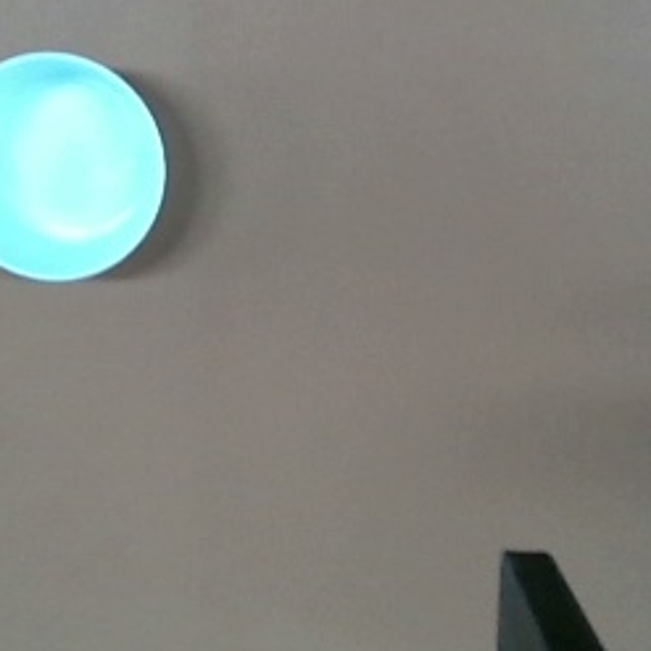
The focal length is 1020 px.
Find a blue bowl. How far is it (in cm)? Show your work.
Location: (51, 159)
Edge pixels: (52, 54), (52, 280)
Size in the image = 280 - 54 = 226 px
Physical size: about 12.0 cm
Depth = focal length * physical size / size in the image = 1020 * 12.0 / 226 = 54.2 cm
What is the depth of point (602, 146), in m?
0.551
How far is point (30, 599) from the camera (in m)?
0.606
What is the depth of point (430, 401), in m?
0.574
